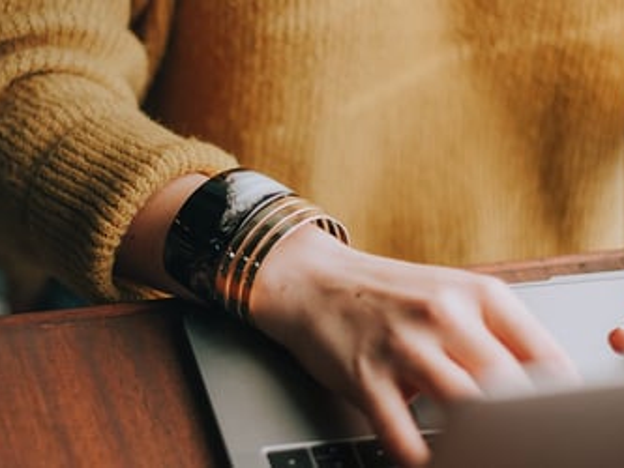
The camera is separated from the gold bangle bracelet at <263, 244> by 792 millimeters.
